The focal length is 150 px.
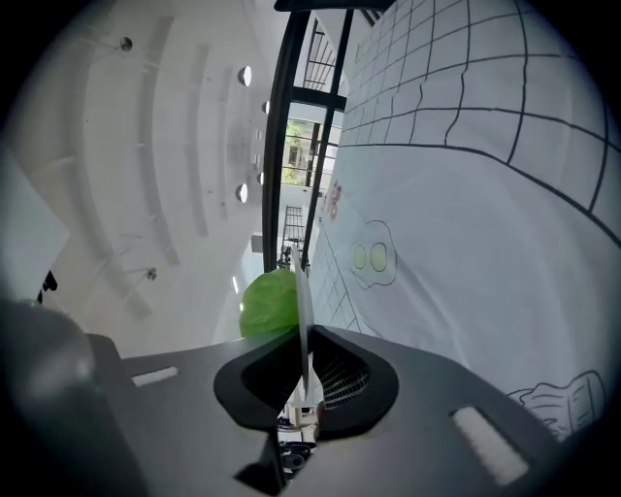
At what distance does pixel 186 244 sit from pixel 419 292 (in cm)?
433.0

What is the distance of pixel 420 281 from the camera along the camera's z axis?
0.449 feet

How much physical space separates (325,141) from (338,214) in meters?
0.362

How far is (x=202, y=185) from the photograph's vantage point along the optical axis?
10.553 ft

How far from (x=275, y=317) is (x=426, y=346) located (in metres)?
0.152

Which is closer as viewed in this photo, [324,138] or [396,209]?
[396,209]

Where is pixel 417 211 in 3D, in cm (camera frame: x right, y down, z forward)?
(12.3, -4.7, 14.6)

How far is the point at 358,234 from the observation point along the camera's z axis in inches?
11.52

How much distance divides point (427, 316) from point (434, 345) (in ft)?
0.097

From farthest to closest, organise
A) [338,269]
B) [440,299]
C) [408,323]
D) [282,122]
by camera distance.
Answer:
[282,122]
[338,269]
[408,323]
[440,299]

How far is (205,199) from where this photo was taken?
3454mm

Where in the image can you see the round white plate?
(304,292)

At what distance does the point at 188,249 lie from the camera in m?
3.081

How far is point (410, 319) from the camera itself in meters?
0.141

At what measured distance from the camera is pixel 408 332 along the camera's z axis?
141 millimetres

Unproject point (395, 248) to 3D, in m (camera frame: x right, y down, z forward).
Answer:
(0.113, -0.005, 0.183)

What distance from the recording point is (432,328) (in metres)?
0.111

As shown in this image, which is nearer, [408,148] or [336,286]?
[408,148]
